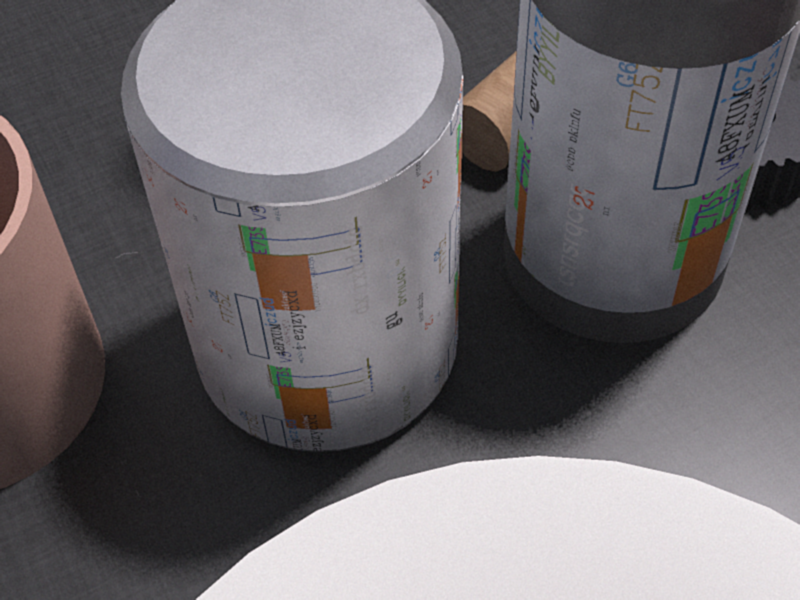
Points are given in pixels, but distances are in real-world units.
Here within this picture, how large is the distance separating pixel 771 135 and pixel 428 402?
0.134m

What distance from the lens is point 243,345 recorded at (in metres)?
0.296

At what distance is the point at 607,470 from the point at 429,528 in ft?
0.152

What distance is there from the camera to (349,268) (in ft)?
0.883

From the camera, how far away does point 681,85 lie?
0.272 m

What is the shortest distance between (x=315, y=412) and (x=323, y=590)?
4.5 cm

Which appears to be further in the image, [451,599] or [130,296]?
[130,296]

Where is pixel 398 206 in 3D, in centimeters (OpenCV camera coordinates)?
(0.0, -2.0, 26.2)

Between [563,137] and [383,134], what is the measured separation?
0.062 m

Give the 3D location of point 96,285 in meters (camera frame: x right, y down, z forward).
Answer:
(-0.090, -0.004, 0.371)

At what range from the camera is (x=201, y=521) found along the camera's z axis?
1.066 feet

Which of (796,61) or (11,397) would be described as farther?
(796,61)

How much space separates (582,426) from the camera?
0.339 m

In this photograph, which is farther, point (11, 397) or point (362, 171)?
point (11, 397)

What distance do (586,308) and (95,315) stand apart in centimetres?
14.2

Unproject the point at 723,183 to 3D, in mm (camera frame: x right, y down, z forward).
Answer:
(79, -29, 306)

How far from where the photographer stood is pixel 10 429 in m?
0.316

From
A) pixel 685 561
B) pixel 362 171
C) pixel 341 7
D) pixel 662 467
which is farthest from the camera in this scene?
pixel 662 467

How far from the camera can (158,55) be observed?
0.269 m

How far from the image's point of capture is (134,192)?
0.392 metres

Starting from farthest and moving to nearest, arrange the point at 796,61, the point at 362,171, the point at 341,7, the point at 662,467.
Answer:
the point at 796,61, the point at 662,467, the point at 341,7, the point at 362,171

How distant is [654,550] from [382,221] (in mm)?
108

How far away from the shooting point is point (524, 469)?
1.012ft
